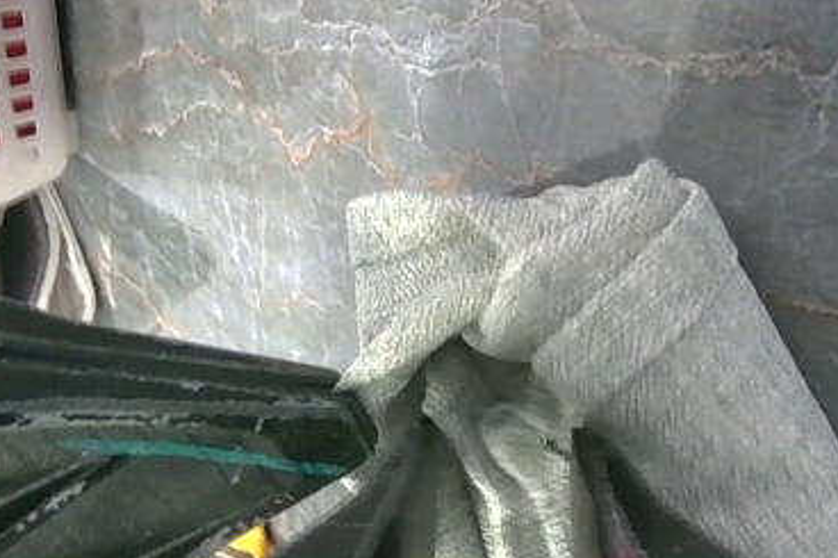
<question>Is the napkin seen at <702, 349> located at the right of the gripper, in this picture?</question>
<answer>Yes.</answer>
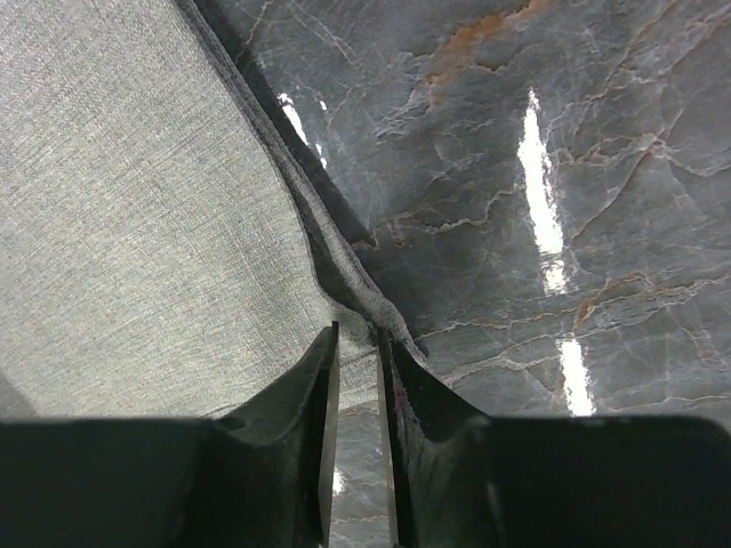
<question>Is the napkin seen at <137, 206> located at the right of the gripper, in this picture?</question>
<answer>No.</answer>
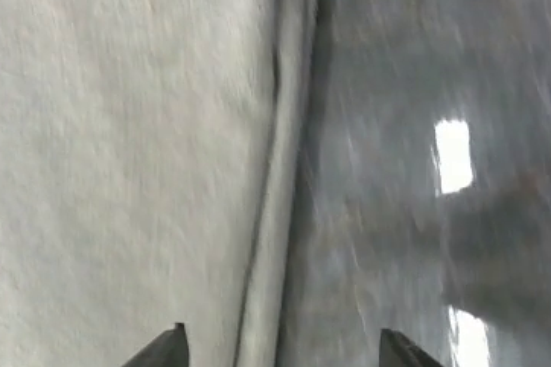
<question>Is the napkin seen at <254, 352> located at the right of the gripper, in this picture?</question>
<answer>No.</answer>
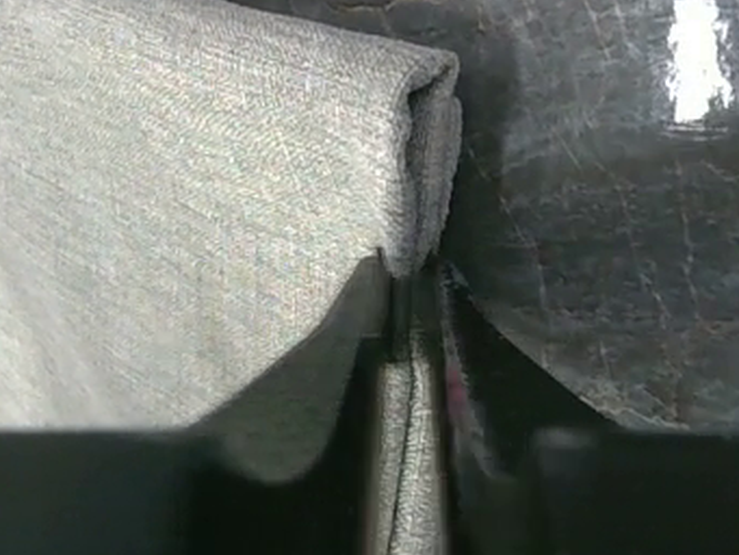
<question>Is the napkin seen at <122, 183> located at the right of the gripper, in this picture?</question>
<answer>No.</answer>
